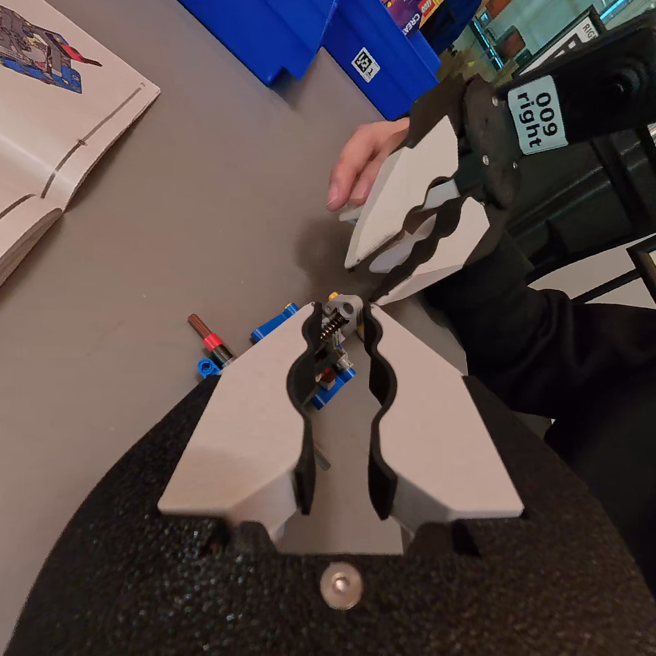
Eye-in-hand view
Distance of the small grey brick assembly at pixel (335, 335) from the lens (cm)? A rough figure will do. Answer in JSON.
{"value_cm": 15}
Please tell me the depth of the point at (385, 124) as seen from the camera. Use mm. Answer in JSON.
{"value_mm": 222}
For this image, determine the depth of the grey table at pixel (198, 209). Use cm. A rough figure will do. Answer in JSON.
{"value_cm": 22}
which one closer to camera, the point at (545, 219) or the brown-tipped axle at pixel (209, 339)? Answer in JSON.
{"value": "brown-tipped axle at pixel (209, 339)"}
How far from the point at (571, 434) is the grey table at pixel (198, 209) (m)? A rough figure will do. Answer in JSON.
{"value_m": 0.37}
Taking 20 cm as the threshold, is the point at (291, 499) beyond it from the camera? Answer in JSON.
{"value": false}
